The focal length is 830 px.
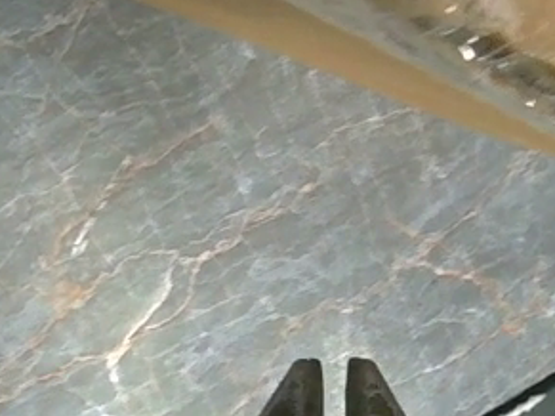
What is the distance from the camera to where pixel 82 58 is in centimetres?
23.2

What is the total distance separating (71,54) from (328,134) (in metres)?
0.092

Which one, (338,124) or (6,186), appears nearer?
(6,186)

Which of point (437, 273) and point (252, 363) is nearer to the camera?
point (252, 363)

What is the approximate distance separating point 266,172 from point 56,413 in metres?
0.101

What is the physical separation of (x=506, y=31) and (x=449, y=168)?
0.231 m

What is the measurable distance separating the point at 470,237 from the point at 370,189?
6.1cm

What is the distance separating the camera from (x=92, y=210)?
24.6cm

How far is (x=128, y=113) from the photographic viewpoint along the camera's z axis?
24.3 cm

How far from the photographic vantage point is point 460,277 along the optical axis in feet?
1.118

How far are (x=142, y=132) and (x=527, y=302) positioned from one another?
209 mm

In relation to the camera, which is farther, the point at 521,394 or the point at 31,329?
the point at 521,394

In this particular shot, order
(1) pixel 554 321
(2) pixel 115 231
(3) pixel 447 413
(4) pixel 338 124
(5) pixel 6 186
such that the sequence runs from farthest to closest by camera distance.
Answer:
(1) pixel 554 321
(3) pixel 447 413
(4) pixel 338 124
(2) pixel 115 231
(5) pixel 6 186

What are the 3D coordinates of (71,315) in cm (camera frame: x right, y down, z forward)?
(-6.1, 3.3, 25.2)

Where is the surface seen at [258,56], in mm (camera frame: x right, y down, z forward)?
(-5, -46, 260)

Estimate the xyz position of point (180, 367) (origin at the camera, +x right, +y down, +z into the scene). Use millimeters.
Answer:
(-32, 54, 277)

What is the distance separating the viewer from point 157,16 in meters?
0.240

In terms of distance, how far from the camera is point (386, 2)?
0.086 m

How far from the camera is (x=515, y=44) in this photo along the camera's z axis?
92 millimetres

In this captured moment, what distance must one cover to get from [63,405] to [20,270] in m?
0.048

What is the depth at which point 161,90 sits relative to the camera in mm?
247

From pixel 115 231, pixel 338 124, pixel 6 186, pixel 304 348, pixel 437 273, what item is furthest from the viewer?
pixel 437 273

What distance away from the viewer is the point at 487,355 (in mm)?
366
